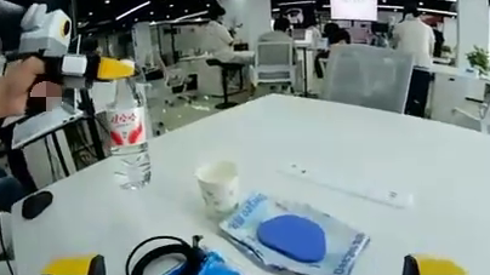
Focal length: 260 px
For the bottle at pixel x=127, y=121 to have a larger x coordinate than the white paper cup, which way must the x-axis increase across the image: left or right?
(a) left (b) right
(a)
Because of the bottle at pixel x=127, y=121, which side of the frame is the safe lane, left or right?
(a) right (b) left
(a)
